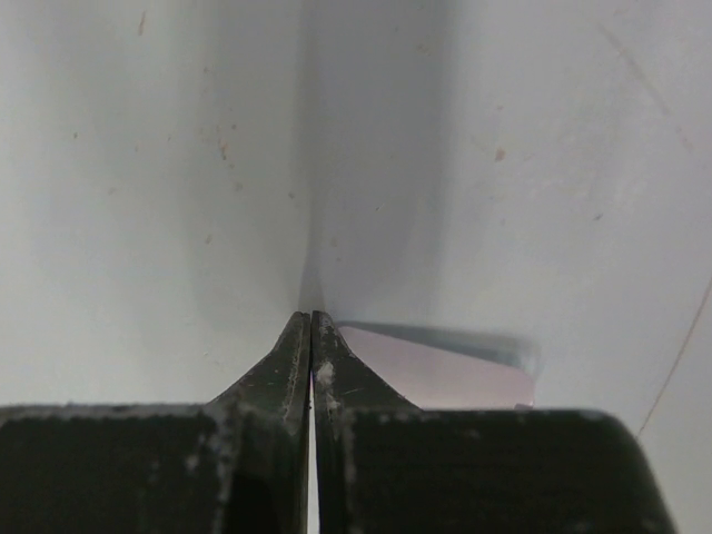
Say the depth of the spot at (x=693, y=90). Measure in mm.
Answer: 109 millimeters
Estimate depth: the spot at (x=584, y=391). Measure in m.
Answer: 0.141 meters
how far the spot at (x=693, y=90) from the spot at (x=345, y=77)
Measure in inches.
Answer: 3.0 inches
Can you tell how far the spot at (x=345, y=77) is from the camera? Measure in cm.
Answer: 12.1 centimeters
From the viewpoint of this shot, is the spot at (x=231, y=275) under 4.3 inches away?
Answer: no
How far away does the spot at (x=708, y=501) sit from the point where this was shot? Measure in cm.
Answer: 14.7 centimeters
